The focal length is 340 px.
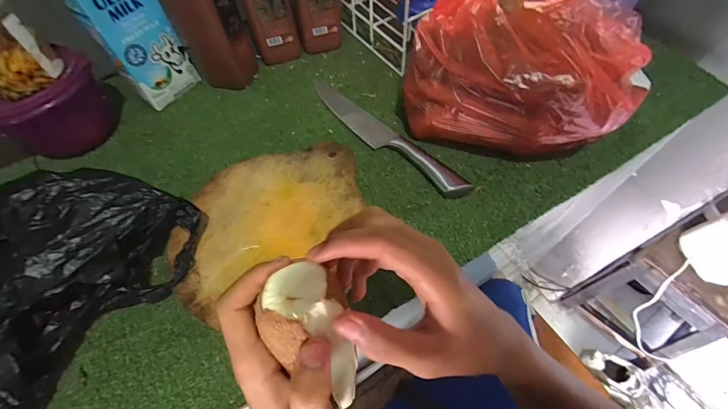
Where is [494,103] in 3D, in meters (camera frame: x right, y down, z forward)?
(0.151, -0.117, 0.399)

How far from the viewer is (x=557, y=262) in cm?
123.2

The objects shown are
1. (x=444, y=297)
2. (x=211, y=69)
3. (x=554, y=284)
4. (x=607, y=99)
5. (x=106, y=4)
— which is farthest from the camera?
(x=554, y=284)

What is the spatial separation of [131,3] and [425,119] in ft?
1.42

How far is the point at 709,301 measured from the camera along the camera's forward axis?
912 millimetres

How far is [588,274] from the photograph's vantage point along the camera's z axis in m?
1.12

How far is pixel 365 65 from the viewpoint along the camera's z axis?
612 millimetres

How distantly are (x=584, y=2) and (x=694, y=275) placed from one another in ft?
3.41

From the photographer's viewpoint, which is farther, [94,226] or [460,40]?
[460,40]

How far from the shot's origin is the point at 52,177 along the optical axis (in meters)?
0.35

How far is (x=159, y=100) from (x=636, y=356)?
155.7cm

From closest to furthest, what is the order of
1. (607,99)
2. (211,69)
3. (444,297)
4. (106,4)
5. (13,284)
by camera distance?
1. (444,297)
2. (13,284)
3. (607,99)
4. (106,4)
5. (211,69)

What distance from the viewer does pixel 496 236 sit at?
1.396 ft

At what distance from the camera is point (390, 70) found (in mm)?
602

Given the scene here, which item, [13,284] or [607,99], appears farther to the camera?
[607,99]

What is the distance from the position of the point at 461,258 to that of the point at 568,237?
0.91 metres

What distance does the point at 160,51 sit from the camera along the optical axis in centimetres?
52.2

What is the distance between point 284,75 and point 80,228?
1.258ft

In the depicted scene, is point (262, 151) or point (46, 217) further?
point (262, 151)

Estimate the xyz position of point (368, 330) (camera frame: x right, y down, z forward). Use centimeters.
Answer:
(0.2, 6.7, 18.2)

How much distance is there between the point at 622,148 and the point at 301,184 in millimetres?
462

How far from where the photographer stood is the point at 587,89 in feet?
1.13

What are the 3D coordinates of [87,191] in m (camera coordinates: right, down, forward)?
(-0.278, -0.013, 0.345)
